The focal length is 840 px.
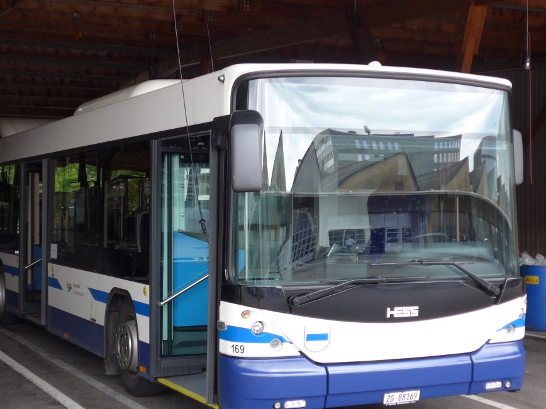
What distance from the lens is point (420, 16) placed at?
13431 mm

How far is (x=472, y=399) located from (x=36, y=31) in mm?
12203

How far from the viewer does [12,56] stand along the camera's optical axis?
64.4ft

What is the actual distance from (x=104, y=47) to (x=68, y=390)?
489 inches

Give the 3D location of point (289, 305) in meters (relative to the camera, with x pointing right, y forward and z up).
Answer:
(0.11, 5.75, -0.69)

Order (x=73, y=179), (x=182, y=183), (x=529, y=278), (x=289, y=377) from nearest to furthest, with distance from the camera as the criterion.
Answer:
(x=289, y=377), (x=182, y=183), (x=73, y=179), (x=529, y=278)

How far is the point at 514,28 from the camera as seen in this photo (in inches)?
720

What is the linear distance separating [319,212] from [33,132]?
641 cm

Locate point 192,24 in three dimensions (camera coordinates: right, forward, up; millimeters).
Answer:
(-1631, 16952, 3627)

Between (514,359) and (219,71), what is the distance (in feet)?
10.3

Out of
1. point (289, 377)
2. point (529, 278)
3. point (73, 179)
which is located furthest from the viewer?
point (529, 278)

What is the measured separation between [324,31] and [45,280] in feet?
24.8

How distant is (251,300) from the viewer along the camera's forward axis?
570 cm

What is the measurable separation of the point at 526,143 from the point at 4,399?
53.0 ft

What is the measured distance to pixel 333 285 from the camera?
5.87 metres

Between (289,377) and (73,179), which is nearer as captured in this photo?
(289,377)

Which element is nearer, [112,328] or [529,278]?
[112,328]

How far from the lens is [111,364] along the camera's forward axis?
26.7 ft

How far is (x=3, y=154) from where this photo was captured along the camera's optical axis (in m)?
12.6

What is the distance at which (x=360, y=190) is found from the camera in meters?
5.99

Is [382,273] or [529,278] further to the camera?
[529,278]

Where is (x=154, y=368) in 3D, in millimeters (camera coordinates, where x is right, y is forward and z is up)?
(-999, 7048, -1384)

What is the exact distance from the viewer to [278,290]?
18.8ft
